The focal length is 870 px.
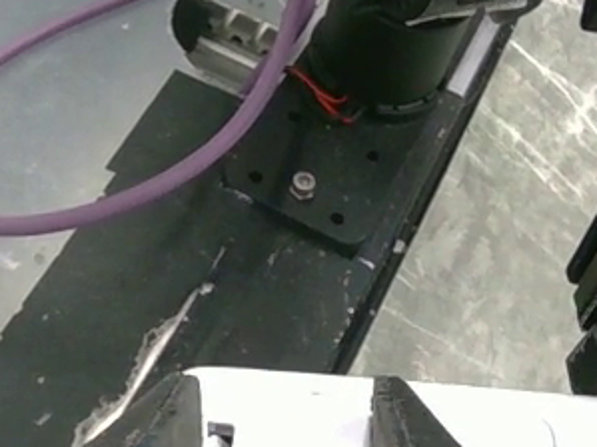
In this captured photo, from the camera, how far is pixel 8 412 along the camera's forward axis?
0.32 m

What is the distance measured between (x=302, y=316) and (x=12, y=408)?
119mm

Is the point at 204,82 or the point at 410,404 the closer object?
the point at 410,404

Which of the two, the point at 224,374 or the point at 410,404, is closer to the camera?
the point at 410,404

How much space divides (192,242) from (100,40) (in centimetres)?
11.6

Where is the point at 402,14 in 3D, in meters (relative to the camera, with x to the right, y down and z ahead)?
(0.039, -0.077, 0.327)

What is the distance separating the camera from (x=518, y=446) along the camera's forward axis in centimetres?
14.8

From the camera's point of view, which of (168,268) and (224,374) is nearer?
(224,374)

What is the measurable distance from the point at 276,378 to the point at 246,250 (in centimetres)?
21.3

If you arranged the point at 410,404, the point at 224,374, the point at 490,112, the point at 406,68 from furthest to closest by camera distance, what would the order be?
the point at 490,112
the point at 406,68
the point at 224,374
the point at 410,404

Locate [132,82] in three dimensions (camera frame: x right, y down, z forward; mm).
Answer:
(-76, -64, 406)

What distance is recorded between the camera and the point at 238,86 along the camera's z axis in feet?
1.36

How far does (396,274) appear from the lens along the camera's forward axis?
1.257 ft

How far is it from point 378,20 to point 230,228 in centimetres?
10.6

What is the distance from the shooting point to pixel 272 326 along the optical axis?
35.5 centimetres

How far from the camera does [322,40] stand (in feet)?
1.29

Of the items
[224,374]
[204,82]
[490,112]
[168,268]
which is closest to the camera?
[224,374]

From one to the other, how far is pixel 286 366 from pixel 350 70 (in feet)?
0.44

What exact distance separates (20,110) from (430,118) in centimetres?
19.0

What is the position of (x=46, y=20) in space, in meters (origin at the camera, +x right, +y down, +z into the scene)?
(-0.118, -0.094, 0.416)

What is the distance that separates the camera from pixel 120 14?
42.6 centimetres

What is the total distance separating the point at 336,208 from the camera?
1.257 ft

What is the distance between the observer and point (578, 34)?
1.599 ft
